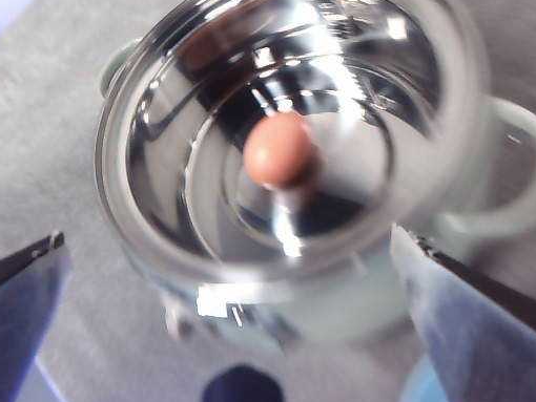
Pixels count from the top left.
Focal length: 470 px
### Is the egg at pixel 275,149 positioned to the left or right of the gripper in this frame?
Right.

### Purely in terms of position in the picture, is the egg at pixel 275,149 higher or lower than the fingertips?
Higher.

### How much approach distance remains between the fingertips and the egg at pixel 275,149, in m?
Around 0.180 m.

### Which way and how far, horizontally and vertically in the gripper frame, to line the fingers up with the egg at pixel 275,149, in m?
Right by 0.027 m, down by 0.039 m.

